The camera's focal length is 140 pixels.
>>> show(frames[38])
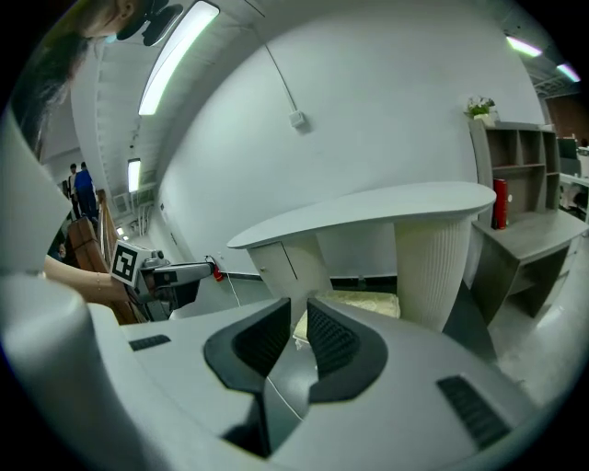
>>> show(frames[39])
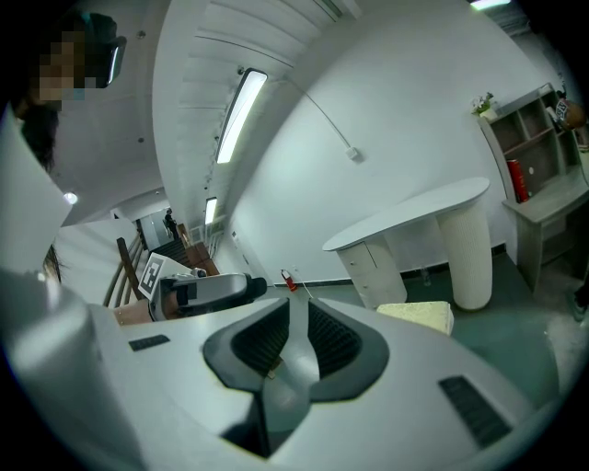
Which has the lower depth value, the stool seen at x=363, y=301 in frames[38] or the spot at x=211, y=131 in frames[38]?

the stool seen at x=363, y=301 in frames[38]

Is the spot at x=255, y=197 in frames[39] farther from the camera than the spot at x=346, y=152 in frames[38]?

yes

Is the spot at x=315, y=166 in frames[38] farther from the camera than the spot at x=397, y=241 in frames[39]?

no

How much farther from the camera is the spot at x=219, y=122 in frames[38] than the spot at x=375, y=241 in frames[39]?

19.3 cm

